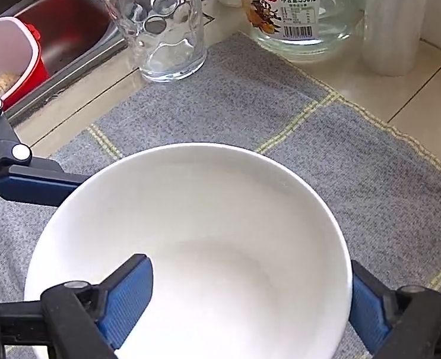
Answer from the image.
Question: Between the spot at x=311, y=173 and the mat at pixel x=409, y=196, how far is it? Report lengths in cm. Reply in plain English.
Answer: distance from the mat at pixel x=409, y=196 to the spot at x=311, y=173 is roughly 6.7cm

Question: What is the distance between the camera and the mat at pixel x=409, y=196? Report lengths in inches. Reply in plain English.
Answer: The mat at pixel x=409, y=196 lies at roughly 10.5in from the camera.

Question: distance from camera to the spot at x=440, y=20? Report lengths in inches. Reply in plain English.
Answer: The depth of the spot at x=440, y=20 is 12.9in.

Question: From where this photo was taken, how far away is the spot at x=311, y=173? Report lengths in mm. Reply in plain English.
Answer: The camera is separated from the spot at x=311, y=173 by 291mm.

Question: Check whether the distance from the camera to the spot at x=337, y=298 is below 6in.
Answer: Yes

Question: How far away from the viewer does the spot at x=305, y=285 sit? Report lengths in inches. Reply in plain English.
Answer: In camera coordinates, the spot at x=305, y=285 has a depth of 5.1in.

